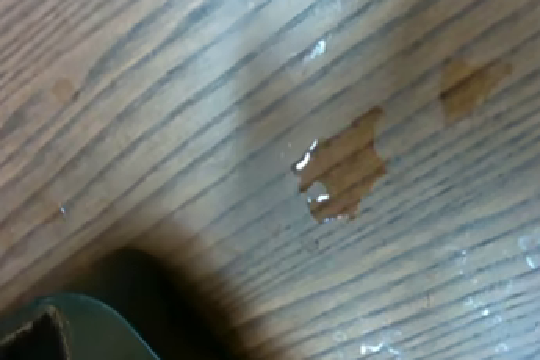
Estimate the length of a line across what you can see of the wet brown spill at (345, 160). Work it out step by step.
True span ≈ 2.5 cm
Opposite edges: (332, 137), (366, 195)
Span in the image = √((366 - 332)² + (195 - 137)²) = 67 px
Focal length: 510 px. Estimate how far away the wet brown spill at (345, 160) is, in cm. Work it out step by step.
Depth = focal length × true span / span in the image = 510 × 2.5 / 67 = 19.0 cm
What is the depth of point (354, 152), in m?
0.186
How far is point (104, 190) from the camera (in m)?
0.202
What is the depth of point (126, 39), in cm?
18.2
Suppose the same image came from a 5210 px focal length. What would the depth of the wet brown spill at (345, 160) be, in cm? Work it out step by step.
Depth = focal length × true span / span in the image = 5210 × 2.5 / 67 = 194.4 cm
